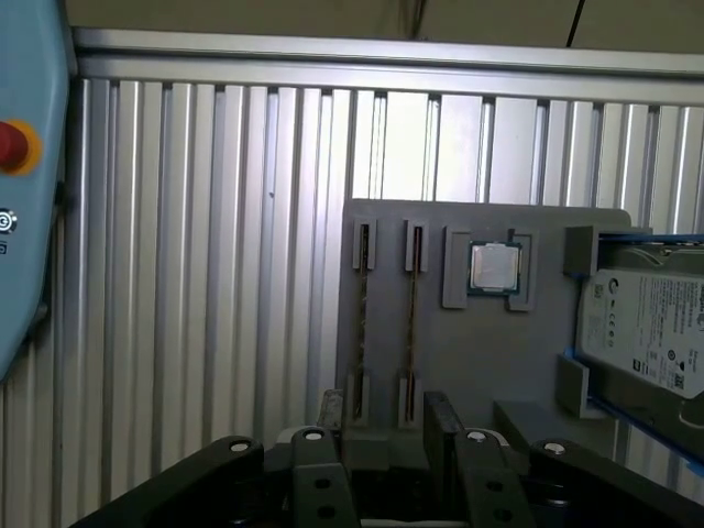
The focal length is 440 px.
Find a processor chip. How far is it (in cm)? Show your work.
Location: (495, 268)
Opposite edges: (493, 242), (493, 294)
Apparent span = 294 - 242 = 52 px
True span ≈ 3.6 cm
Distance from the camera = focal length · true span / apparent span = 440 · 3.6 / 52 = 30.5 cm
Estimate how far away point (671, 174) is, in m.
0.312
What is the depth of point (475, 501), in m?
0.082
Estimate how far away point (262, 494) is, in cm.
10.4
